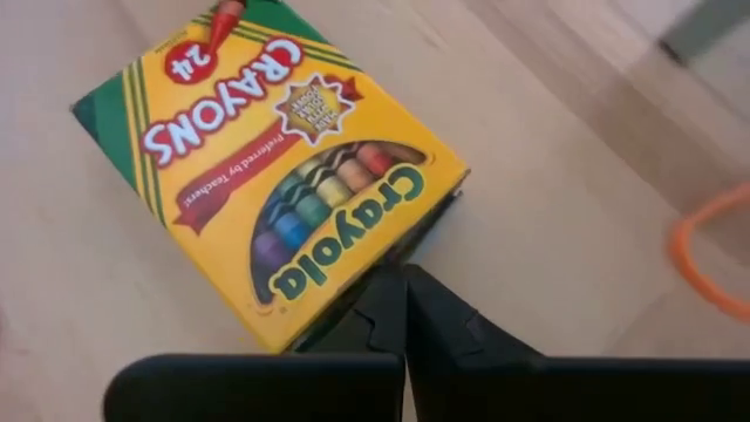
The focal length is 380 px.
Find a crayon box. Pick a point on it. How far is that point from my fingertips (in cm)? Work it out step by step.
Where the fingertips would meet: at (409, 277), depth ≈ 10.9 cm
Crayon box: at (281, 176), depth ≈ 10.1 cm
Forward = object depth - fingertip depth = 10.1 - 10.9 = -0.8 cm
Right of the fingertips ≈ -3.5 cm
Down from the fingertips ≈ -2.8 cm
Distance = √(forward² + right² + down²) = √((-0.8)² + (-3.5)² + (-2.8)²) = 4.6 cm
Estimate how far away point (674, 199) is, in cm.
13.7
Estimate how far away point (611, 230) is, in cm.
13.4
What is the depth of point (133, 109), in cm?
11.1
